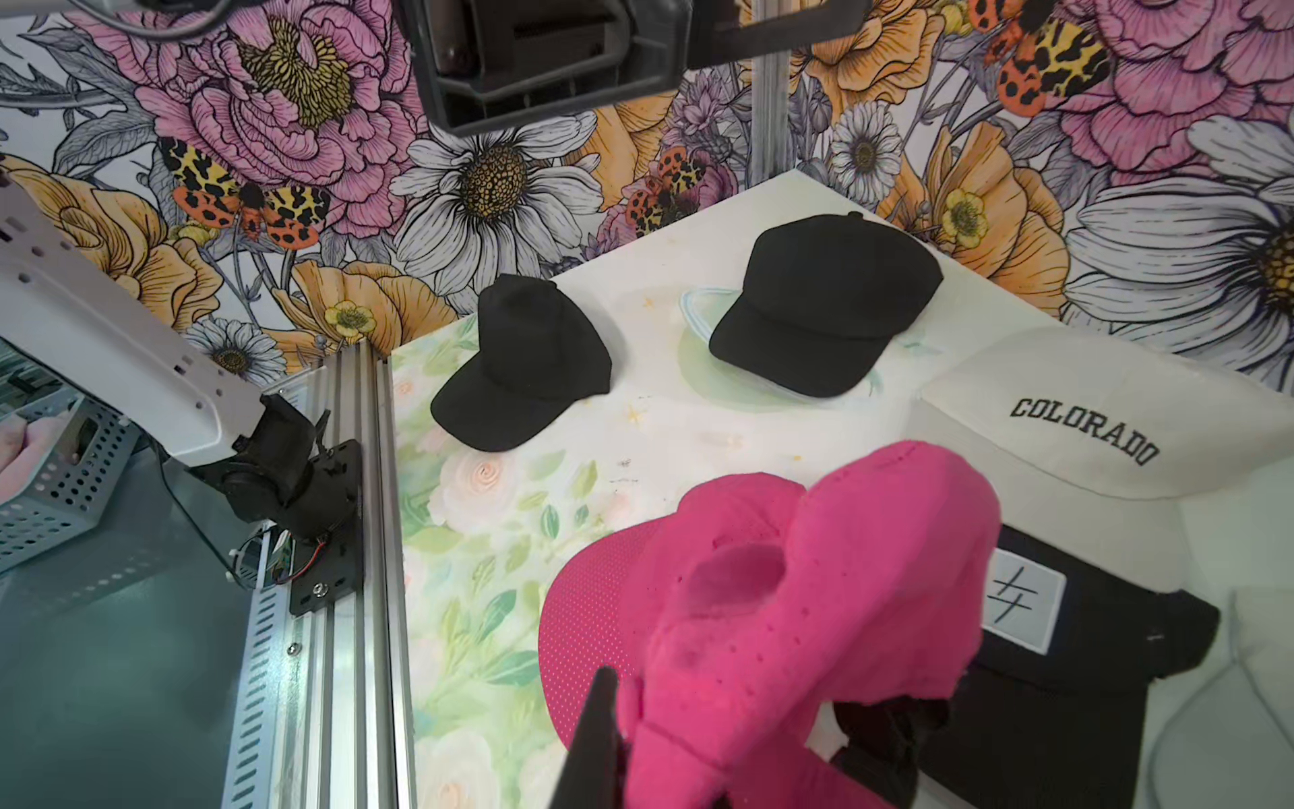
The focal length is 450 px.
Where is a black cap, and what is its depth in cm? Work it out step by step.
Location: (541, 363)
Endpoints: (431, 408), (584, 315)
Size in pixels = sqrt((584 - 431)**2 + (408 - 315)**2) = 179 px
True size ~ 22.0 cm
Distance = focal length * true size / size in pixels = 450 * 22.0 / 179 = 55.3 cm
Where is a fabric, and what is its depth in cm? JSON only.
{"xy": [1098, 411], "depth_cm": 31.7}
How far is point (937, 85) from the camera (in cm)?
47.4
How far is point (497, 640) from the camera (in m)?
0.387
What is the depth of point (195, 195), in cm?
51.4
